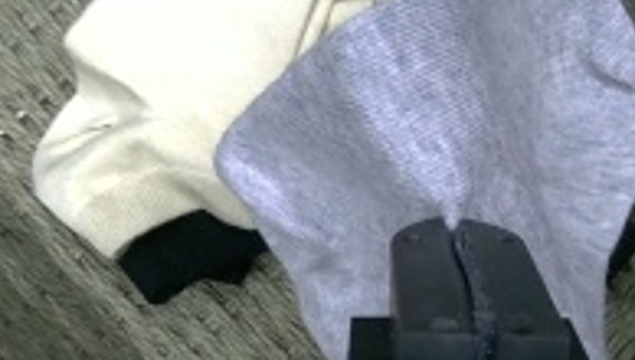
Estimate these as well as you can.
Q: Given the grey sock located at column 482, row 103 and the spot located at column 178, row 250, return the one farther from the camera.
A: The spot located at column 178, row 250 is farther.
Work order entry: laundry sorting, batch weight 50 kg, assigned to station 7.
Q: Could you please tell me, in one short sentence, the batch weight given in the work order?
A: The batch weight given is 50 kg.
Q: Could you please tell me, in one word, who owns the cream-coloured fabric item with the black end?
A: Unknown
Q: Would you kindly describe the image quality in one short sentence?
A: The image is low in resolution and somewhat soft.
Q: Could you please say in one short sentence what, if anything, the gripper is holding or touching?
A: The gripper is pinching a piece of grey knitted fabric.
